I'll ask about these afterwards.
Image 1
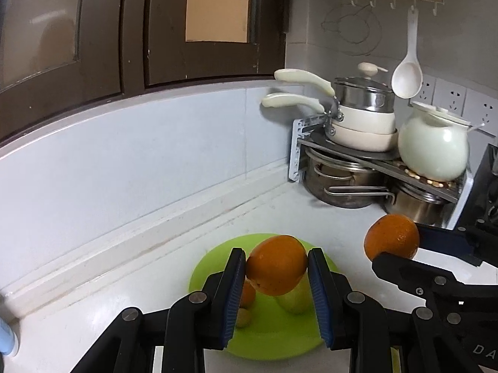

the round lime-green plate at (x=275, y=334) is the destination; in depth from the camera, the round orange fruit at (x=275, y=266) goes farther
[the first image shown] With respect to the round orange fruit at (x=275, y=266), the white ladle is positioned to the right in the frame.
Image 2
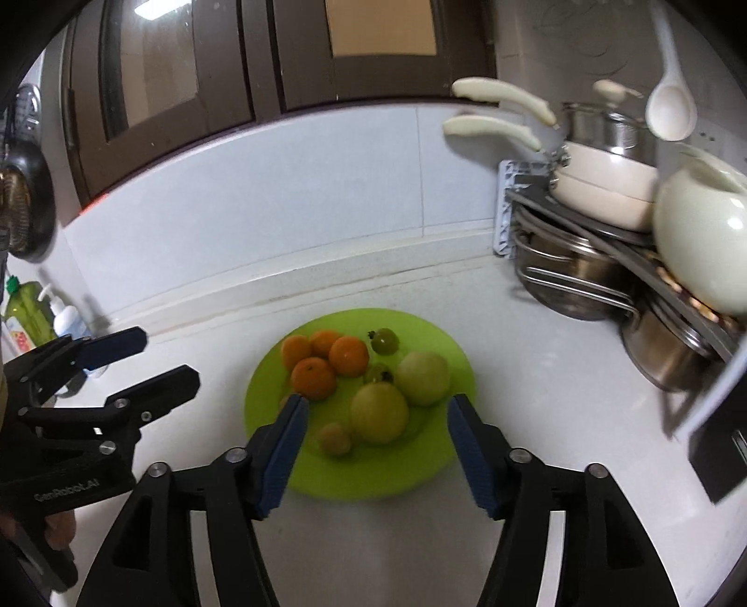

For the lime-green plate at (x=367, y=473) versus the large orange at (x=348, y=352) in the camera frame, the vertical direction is down.
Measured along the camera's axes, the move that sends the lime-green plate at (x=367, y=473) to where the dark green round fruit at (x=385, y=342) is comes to 0.6 inches right, 3.8 inches up and 3.8 inches forward.
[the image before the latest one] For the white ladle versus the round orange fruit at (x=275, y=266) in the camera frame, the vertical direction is up.
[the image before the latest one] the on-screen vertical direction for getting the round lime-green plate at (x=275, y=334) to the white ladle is up
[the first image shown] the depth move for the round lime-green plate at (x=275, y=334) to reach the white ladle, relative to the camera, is farther
